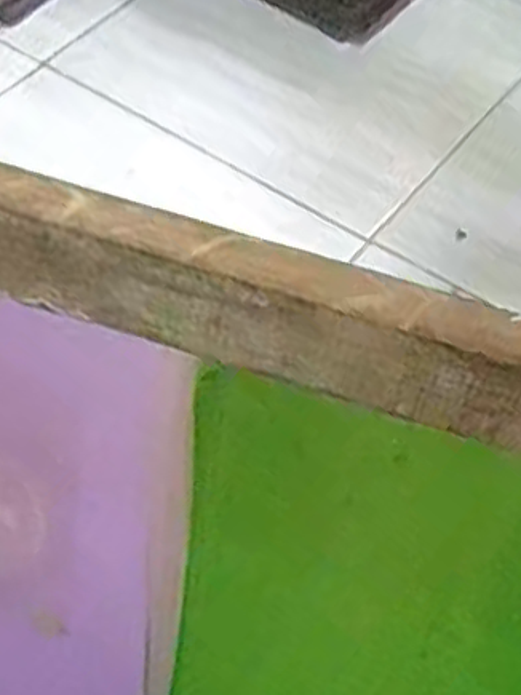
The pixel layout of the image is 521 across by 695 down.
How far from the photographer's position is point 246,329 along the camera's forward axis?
254mm

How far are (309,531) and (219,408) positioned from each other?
0.055m

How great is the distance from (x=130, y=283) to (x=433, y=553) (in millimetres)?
136

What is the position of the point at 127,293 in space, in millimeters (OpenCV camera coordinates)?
(-37, -14, 266)

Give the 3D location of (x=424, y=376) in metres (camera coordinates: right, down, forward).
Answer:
(0.045, 0.008, 0.240)

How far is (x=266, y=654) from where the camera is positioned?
35.0 cm

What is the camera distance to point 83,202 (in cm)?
28.1

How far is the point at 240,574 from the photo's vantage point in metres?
0.337

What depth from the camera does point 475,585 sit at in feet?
0.980

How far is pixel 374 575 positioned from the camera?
31.4 centimetres

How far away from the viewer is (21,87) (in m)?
0.955

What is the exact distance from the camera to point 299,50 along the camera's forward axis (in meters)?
0.974

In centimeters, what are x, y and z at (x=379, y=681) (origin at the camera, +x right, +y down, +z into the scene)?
(4.6, 13.1, 33.0)

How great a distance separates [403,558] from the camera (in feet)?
1.006

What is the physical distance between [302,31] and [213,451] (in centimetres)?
76.4
